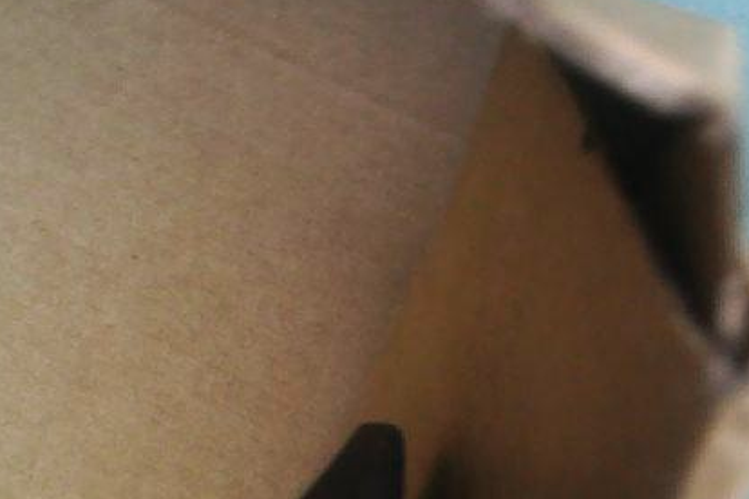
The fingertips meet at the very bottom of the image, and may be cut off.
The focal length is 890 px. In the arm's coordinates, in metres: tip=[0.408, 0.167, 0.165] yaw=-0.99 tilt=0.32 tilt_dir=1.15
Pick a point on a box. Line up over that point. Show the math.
Box: pixel (277, 161)
Spot straight below the gripper: (533, 379)
Offset right in the image: about -0.055 m
Offset up in the image: about 0.043 m
Image right, in the arm's axes = (cos(yaw), sin(yaw)) = (cos(-0.99), sin(-0.99)) = (0.549, -0.836)
Image up, in the arm's axes = (-sin(yaw), cos(yaw)) = (0.836, 0.549)
Move = offset right * image right + offset up * image up = -0.055 * (0.549, -0.836) + 0.043 * (0.836, 0.549) = (0.006, 0.070) m
New position = tip + move = (0.408, 0.167) + (0.006, 0.070) = (0.414, 0.237) m
Length of the move = sqrt(0.006^2 + 0.070^2) = 0.070 m
Lined up already (within 0.02 m)? 0.070 >= 0.02, so no
